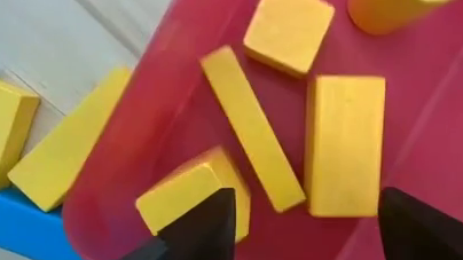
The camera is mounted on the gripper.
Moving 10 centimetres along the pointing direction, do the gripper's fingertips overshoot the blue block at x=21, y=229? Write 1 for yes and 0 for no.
1
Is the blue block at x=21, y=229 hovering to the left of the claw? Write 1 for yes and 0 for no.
1
